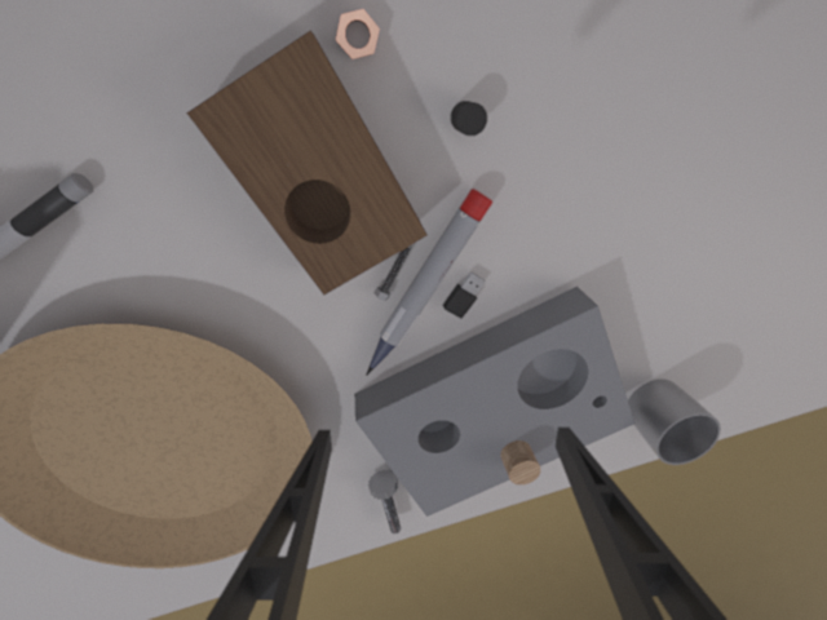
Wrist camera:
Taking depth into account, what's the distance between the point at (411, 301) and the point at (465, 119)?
0.112 metres

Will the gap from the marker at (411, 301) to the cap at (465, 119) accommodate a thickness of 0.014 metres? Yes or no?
yes

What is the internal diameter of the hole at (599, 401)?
0.011 metres

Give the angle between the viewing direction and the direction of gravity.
28 degrees

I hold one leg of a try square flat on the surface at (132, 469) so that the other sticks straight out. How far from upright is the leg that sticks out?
0 degrees

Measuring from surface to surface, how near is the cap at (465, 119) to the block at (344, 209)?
0.042 metres

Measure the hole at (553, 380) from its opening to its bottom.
0.018 metres

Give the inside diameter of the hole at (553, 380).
0.052 metres

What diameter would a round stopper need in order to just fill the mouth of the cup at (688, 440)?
0.047 metres

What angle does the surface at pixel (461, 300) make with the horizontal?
1 degree

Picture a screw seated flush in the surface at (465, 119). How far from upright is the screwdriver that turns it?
1 degree

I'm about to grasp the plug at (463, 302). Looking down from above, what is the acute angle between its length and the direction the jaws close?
56 degrees

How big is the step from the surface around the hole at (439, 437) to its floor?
0.023 metres

